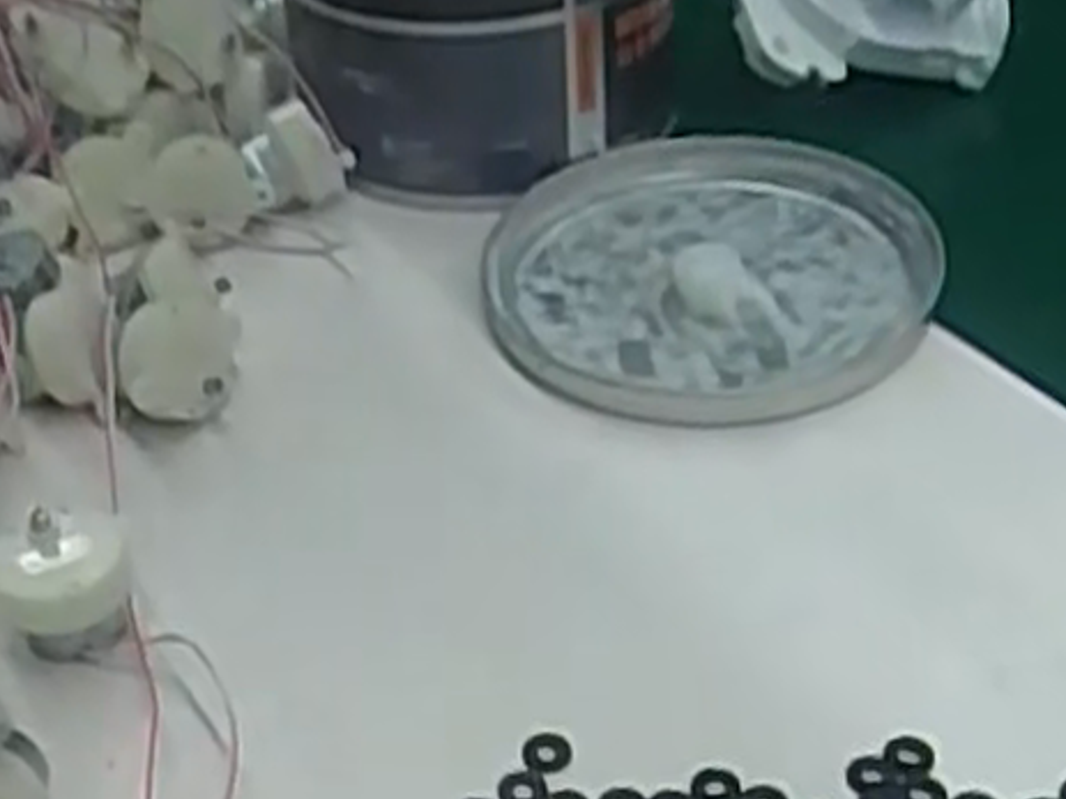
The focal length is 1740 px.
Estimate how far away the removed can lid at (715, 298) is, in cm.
51.8
